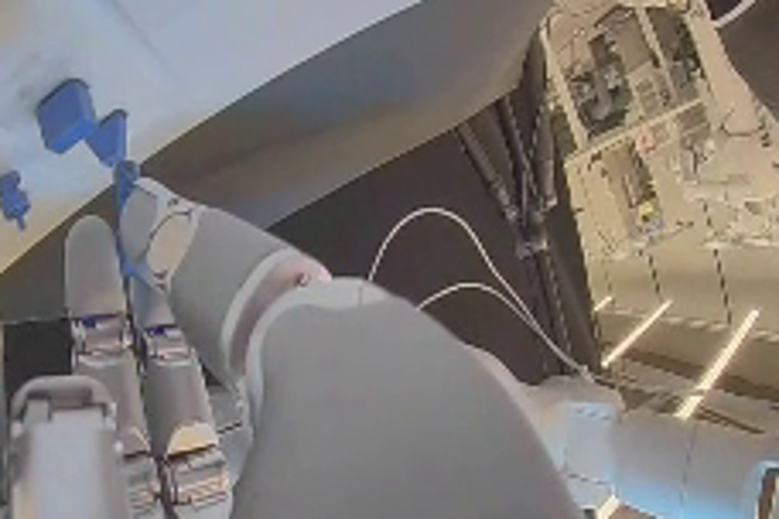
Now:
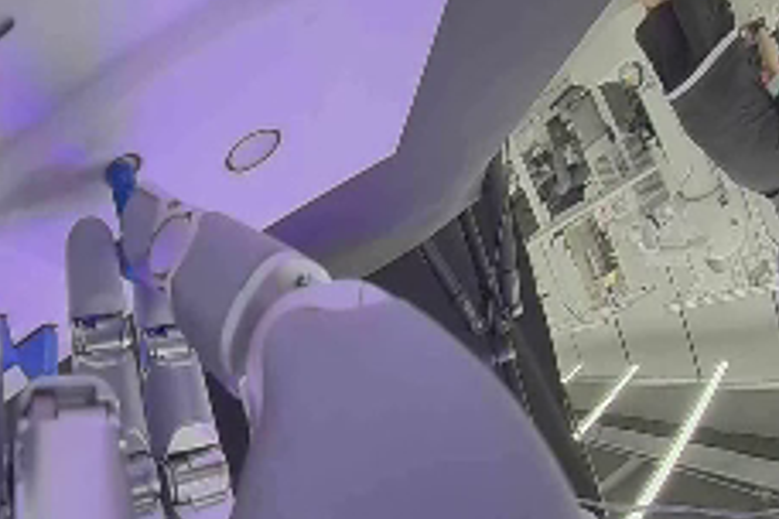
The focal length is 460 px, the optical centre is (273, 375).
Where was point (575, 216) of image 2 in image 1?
[614, 140]
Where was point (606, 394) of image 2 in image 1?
[635, 327]
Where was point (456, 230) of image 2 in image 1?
[492, 117]
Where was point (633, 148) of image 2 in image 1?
[678, 78]
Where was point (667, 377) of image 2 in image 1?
[698, 318]
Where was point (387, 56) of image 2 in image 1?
out of view
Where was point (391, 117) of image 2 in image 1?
out of view
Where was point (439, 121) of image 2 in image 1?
out of view
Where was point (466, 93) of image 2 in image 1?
out of view
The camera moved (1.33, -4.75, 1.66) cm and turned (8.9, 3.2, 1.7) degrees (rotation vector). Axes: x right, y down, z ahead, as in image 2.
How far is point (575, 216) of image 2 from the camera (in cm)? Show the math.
In image 1: (614, 140)
Lens distortion: too large to triangulate
Estimated depth: about 278.8 cm
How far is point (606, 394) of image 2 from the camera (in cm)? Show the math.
In image 1: (635, 327)
Lens distortion: too large to triangulate
Estimated depth: about 369.1 cm
